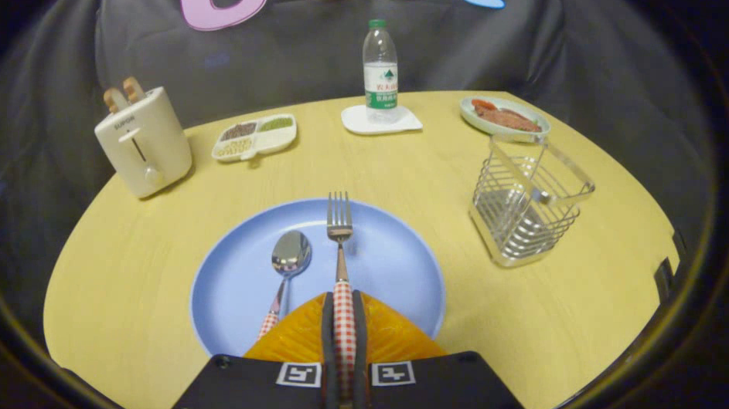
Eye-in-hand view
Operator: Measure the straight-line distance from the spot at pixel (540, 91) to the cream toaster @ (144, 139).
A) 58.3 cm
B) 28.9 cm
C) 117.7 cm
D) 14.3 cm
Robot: C)
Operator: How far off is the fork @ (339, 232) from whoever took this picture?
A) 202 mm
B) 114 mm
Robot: A)
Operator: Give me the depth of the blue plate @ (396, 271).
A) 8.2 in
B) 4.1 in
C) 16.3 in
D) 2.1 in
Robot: A)
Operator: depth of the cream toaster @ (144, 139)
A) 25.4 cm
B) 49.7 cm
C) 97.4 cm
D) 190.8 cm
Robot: A)
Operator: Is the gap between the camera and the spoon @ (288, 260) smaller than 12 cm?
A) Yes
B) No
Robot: B)
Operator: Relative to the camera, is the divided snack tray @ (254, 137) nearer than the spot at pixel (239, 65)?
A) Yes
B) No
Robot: A)
